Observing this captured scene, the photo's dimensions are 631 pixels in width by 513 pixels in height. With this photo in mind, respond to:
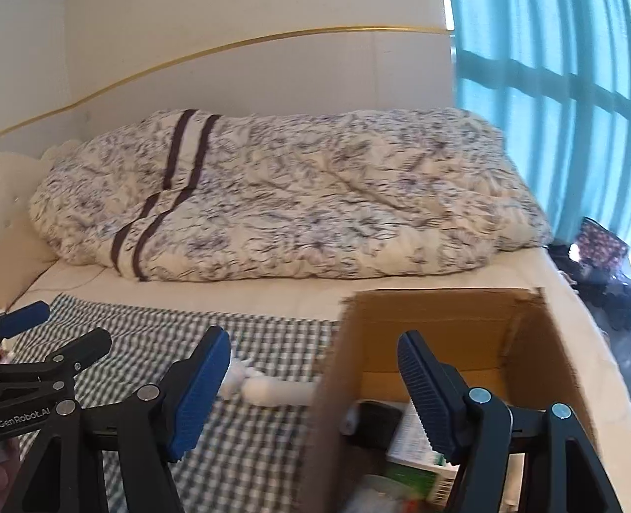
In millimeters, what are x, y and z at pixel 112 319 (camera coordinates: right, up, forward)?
(-441, -139, 551)

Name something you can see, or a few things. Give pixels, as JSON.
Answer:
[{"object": "sorted cartons", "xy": [419, 441]}]

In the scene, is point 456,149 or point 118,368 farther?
point 456,149

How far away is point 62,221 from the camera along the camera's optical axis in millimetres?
769

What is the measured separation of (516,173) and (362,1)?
3.015 ft

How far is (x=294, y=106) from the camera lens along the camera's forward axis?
1179 millimetres

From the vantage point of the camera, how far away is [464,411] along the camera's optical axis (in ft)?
0.25

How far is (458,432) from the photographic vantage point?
7.1 centimetres

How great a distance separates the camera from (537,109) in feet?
3.33

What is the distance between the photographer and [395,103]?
1.12 metres

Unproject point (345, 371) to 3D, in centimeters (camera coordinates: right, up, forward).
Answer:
(3.0, -11.8, 29.7)

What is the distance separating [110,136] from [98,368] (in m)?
0.91

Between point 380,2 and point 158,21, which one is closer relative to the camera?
point 380,2

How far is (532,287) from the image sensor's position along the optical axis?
1.585 feet

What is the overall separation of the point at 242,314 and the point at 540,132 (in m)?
1.47

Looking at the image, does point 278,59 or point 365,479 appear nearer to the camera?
point 365,479

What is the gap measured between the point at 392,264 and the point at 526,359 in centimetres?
31.0

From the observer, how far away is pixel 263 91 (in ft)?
3.81
